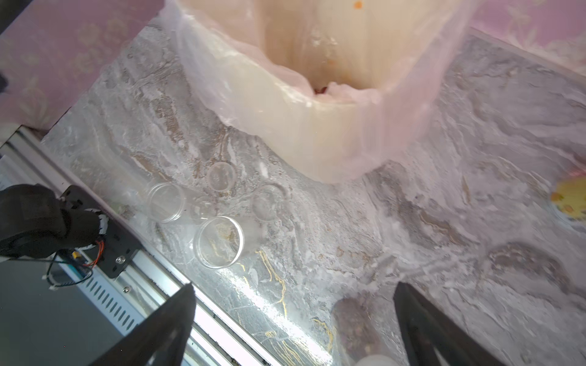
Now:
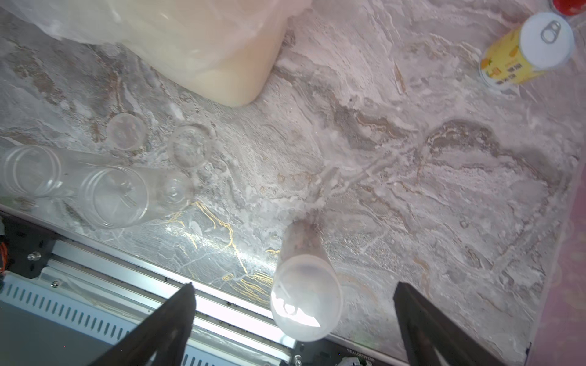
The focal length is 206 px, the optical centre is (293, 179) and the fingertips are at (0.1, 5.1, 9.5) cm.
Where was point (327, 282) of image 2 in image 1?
out of view
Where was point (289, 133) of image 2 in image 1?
[354, 212]
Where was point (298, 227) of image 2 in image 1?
[350, 307]
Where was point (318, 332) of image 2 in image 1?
out of view
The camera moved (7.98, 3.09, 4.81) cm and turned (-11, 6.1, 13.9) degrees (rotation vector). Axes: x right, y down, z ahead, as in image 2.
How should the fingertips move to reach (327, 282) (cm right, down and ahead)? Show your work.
In image 1: out of view, so can't triangulate
Estimated depth: about 15.3 cm
Right of the camera: about 2.6 cm
Down from the camera: about 7.2 cm
From the fingertips = (right, down, depth) - fingertips = (2.6, 7.2, 15.3) - (0.1, 5.1, 9.5) = (2.5, 2.1, 5.8) cm
Would closing now pinch that exact spot? no
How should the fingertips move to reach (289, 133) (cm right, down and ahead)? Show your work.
In image 1: (354, 212)
Lens distortion: small
Corrected for the turn = (354, 212) rotated by (11, -6.1, -13.9) degrees = (332, 160)
Shift in x = 332 - 289 = 43 px
Pixels from centre = 332 - 293 = 39 px
Depth = (focal length * move right - pixels from centre * move ahead) / shift = (206 * 7.98 - 39 * 4.81) / 43 = (1643.88 - 187.59) / 43 = 1456.29 / 43 = 33.9 cm
Right of the camera: about -0.7 cm
Down from the camera: about -7.1 cm
From the fingertips = (right, down, depth) - fingertips = (-0.7, -7.1, 33.9) - (0.1, 5.1, 9.5) = (-0.8, -12.2, 24.4) cm
Would closing now pinch that exact spot? no
